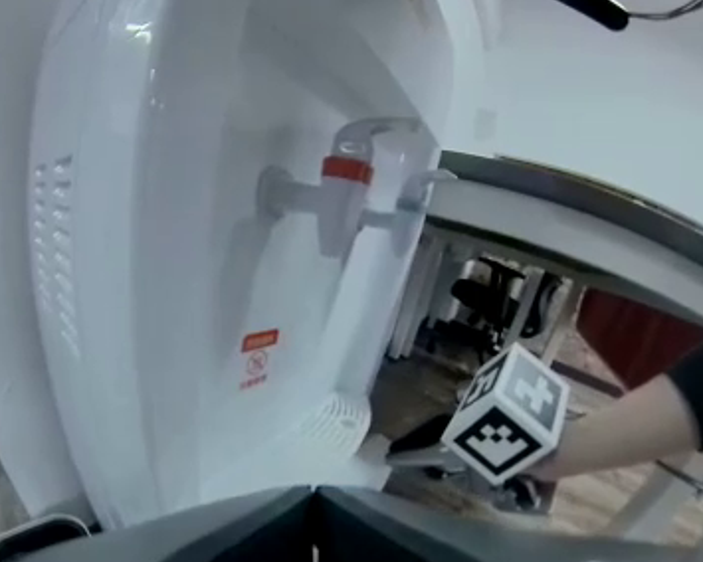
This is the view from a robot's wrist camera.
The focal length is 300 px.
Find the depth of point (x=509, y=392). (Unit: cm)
19.3 cm
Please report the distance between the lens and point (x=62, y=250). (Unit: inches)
4.9 in
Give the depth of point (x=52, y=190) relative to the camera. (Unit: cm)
13.1 cm
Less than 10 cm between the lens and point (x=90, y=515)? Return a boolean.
false
